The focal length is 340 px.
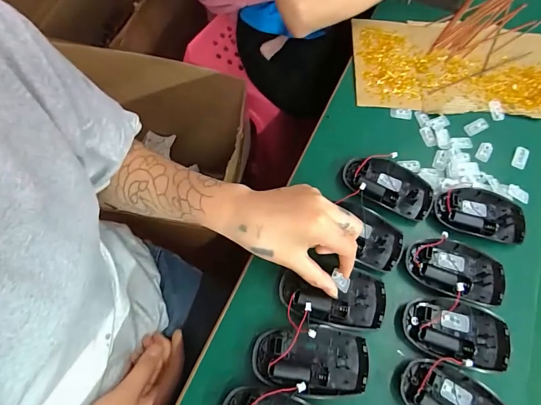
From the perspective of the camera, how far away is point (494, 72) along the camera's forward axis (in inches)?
18.73

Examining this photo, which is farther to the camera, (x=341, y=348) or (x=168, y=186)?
(x=168, y=186)

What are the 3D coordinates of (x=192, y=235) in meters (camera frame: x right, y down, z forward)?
(-0.141, 0.060, 0.647)

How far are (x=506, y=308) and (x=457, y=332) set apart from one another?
3.67 inches

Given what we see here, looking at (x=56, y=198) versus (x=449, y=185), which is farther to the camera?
(x=449, y=185)

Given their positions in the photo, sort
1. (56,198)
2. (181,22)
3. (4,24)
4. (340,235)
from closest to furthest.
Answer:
(4,24) < (56,198) < (340,235) < (181,22)

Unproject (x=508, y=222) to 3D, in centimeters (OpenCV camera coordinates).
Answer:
(27.2, 2.3, 37.0)

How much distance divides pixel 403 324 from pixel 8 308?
1.042 feet

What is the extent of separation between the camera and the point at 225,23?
0.88m

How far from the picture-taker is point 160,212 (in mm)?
377

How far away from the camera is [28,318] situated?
24.1cm

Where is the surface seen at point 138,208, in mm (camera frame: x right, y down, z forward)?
(-142, 6, 388)

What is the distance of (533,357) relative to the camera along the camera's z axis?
34.4 centimetres

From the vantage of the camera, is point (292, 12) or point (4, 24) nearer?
point (4, 24)

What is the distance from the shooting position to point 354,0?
454 mm

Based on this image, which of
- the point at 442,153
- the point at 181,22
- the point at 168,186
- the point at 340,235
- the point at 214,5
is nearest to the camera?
the point at 340,235

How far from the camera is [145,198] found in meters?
0.37

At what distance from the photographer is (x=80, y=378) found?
363mm

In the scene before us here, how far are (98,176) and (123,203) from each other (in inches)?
1.56

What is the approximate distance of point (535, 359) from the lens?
1.125 feet

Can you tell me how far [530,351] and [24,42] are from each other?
0.52 m

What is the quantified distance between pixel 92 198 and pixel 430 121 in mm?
398

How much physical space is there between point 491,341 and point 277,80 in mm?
601
